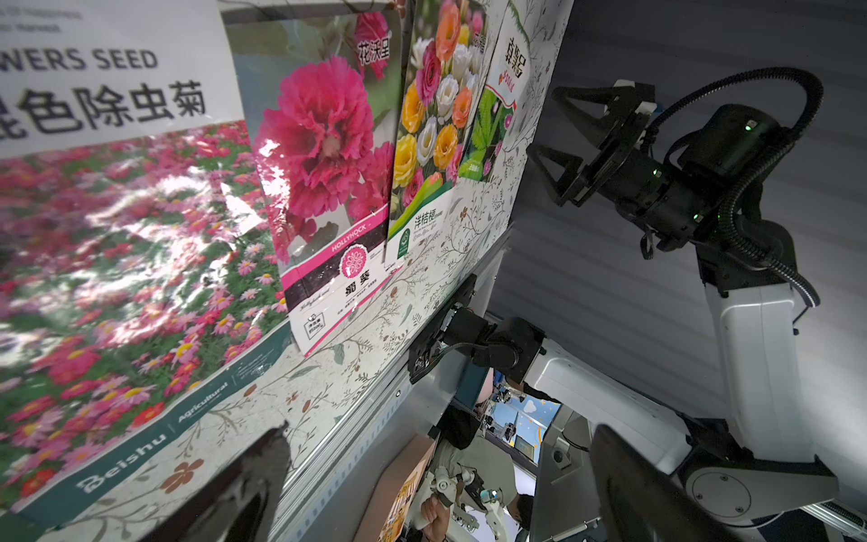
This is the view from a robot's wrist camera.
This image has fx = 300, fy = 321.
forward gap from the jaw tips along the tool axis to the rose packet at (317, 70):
9.8cm.
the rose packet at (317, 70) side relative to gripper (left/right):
Left.
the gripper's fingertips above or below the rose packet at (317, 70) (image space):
Below.
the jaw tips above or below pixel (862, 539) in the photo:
Above.
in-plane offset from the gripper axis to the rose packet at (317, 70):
Left: 5.2cm, then up: 10.1cm.
